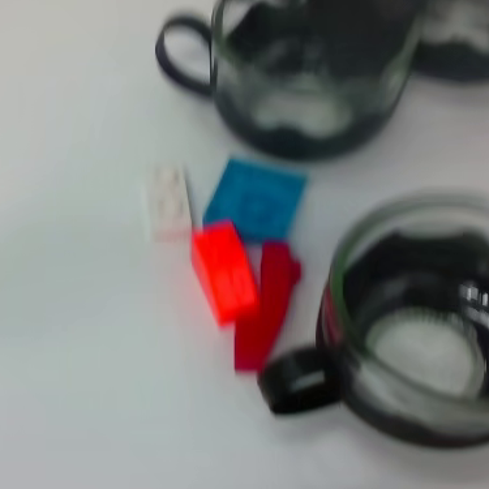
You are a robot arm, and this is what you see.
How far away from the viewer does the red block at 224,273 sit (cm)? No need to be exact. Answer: Maybe 28 cm.
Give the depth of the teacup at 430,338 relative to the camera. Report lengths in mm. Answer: Roughly 274 mm from the viewpoint.
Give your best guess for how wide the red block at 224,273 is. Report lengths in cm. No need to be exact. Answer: I'd estimate 2 cm.
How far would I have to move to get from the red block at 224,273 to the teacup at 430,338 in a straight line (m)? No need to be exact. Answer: 0.07 m
